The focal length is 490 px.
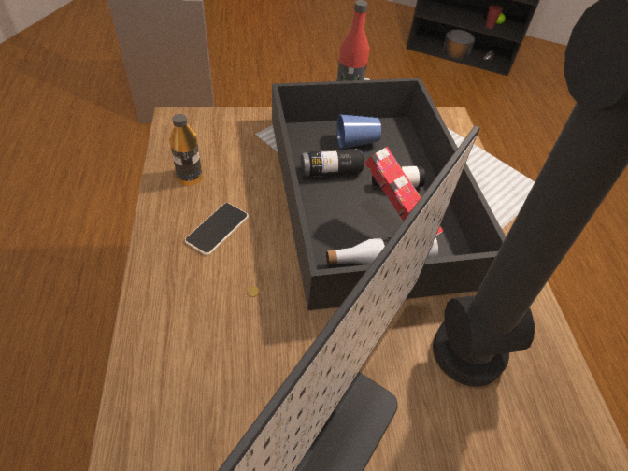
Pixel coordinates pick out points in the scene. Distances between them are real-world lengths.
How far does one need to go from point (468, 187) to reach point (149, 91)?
167.5 cm

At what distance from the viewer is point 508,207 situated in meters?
1.186

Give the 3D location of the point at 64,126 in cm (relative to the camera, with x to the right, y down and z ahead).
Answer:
(-117.6, -51.4, 230.2)

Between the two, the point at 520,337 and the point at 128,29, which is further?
the point at 128,29

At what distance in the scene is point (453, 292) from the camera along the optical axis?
101.3 cm

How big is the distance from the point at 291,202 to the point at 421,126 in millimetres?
462

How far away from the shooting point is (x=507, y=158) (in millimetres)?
2374

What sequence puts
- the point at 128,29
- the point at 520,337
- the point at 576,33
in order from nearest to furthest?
the point at 576,33 < the point at 520,337 < the point at 128,29

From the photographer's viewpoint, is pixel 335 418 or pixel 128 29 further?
pixel 128 29

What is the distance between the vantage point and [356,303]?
1.540ft

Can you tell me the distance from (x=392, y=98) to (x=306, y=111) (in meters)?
0.239

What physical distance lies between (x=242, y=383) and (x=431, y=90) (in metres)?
2.268

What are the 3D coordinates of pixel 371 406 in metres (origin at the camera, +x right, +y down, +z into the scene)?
(0.100, 0.297, 0.842)

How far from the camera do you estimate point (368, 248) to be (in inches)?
39.41

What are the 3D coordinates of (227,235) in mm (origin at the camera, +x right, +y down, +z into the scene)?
(-189, 1, 1064)

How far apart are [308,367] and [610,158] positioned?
39.4 cm

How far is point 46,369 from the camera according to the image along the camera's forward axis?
1555mm

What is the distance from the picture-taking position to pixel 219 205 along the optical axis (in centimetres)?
112.9

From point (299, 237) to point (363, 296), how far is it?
51.1 cm

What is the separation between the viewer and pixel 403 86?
130.4 cm

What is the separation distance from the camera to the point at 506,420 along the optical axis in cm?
85.3

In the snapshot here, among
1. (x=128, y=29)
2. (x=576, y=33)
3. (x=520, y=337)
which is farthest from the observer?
(x=128, y=29)
